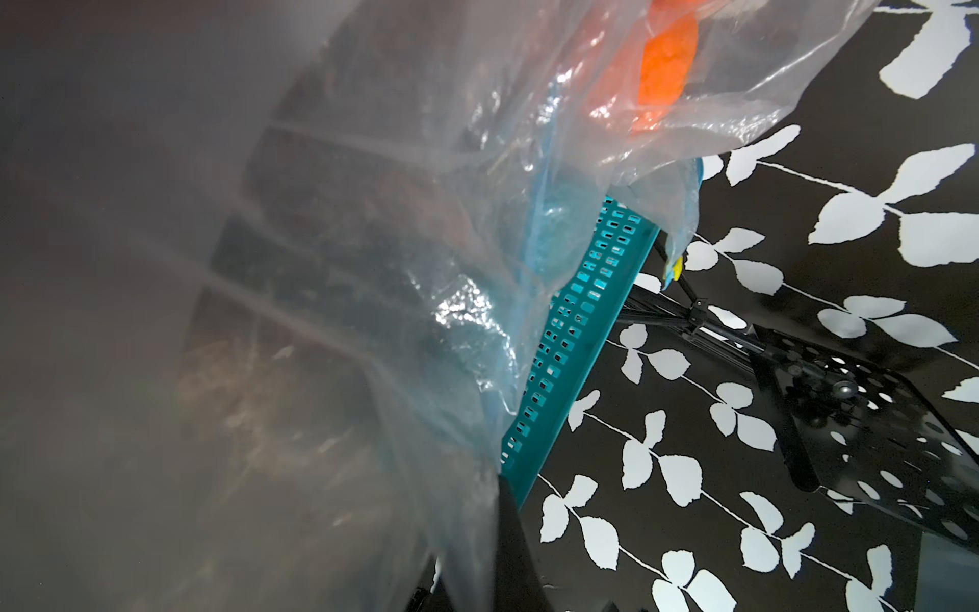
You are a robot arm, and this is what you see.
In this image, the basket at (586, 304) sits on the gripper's right.
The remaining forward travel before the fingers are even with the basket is seventeen centimetres.
